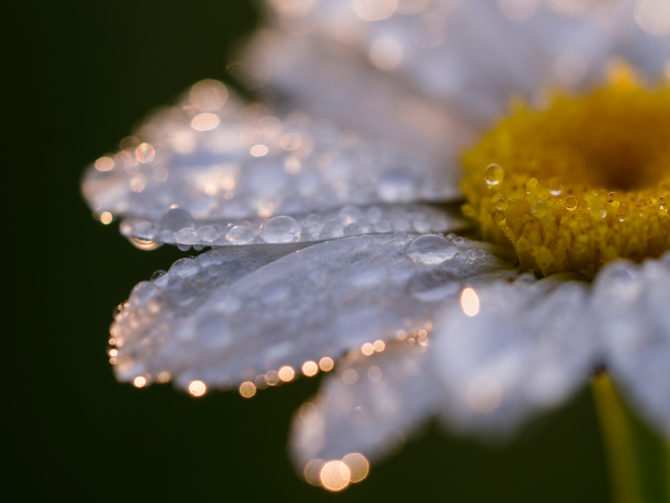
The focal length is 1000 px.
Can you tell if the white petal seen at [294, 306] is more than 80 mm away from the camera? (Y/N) N
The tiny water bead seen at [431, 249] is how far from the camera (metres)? 0.040 m
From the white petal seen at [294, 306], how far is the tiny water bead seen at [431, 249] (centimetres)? 0.7 cm
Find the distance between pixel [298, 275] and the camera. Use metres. 0.038 m
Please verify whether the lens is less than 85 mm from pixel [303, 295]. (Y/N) Y
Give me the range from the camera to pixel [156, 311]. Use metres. 0.038 m
